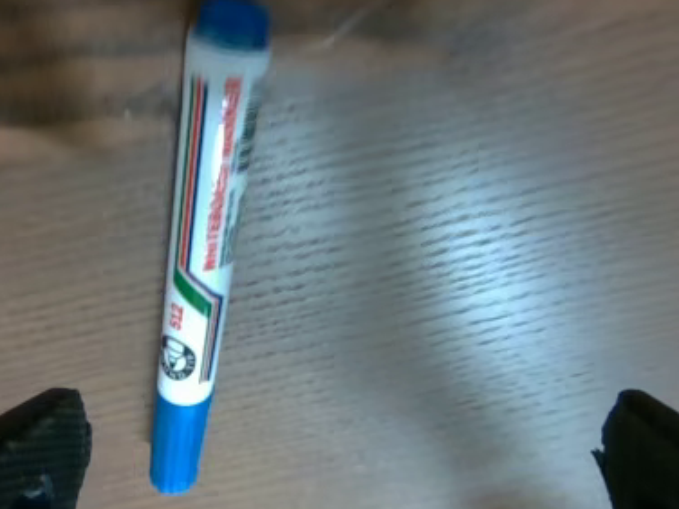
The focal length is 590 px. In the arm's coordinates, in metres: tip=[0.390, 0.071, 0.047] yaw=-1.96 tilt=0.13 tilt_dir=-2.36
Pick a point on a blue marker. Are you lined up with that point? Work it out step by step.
Blue marker: at (228, 44)
Spot straight below the gripper: (307, 237)
Gap right in the image ≈ -0.015 m
Gap up in the image ≈ 0.050 m
Image right, in the arm's axes = (cos(yaw), sin(yaw)) = (cos(-1.96), sin(-1.96)) = (-0.379, -0.925)
Image up, in the arm's axes = (-sin(yaw), cos(yaw)) = (0.925, -0.379)
Move = gap right * image right + gap up * image up = -0.015 * (-0.379, -0.925) + 0.050 * (0.925, -0.379) = (0.052, -0.005) m
New position = tip + move = (0.390, 0.071) + (0.052, -0.005) = (0.442, 0.066) m
Length of the move = sqrt(0.052^2 + (-0.005)^2) = 0.052 m
Lined up (within 0.02 m)? 0.052 >= 0.02, so no
